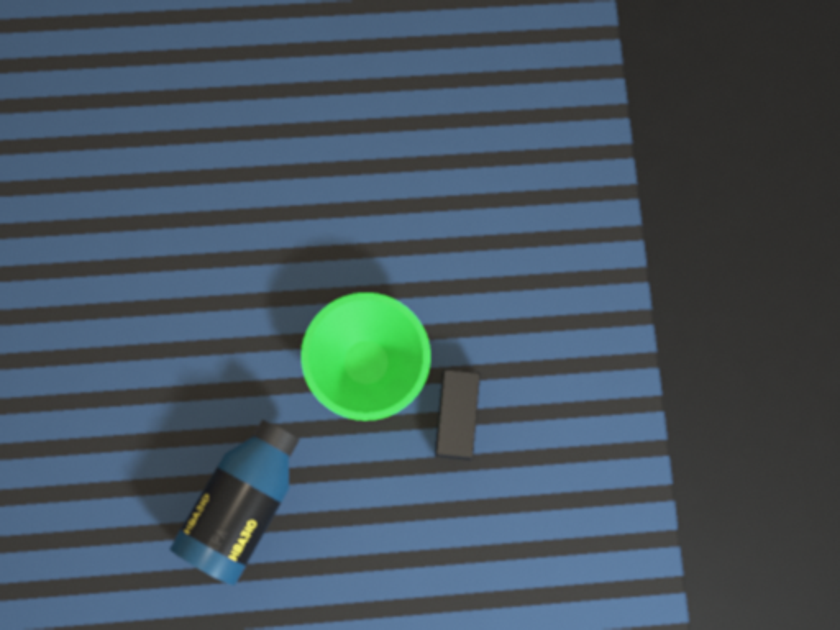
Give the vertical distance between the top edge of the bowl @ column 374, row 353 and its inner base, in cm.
2.8 centimeters
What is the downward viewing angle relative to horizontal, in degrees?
78 degrees
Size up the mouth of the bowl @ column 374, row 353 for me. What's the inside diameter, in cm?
8.0 centimeters
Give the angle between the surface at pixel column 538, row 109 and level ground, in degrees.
0 degrees
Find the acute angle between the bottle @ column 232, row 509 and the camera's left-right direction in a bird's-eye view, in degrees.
61 degrees
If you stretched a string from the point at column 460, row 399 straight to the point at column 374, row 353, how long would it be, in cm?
7.2 centimeters
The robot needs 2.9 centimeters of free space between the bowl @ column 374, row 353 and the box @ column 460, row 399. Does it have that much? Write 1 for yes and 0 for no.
0
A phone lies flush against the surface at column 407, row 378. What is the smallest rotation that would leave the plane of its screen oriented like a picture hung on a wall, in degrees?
41 degrees
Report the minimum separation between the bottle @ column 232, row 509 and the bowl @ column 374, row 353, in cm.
3.0 centimeters
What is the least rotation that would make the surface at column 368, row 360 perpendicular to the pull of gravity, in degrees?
0 degrees
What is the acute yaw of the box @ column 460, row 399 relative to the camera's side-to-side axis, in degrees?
84 degrees
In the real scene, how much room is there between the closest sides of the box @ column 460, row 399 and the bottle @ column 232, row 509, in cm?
9.6 centimeters
